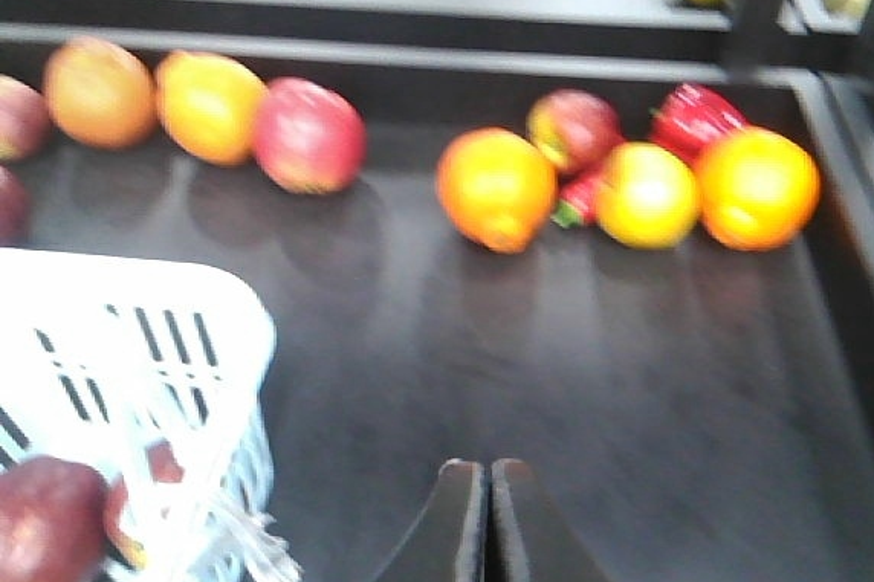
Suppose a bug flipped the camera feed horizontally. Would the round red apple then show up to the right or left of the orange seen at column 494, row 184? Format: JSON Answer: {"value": "right"}
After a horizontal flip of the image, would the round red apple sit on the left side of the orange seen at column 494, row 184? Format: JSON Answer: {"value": "no"}
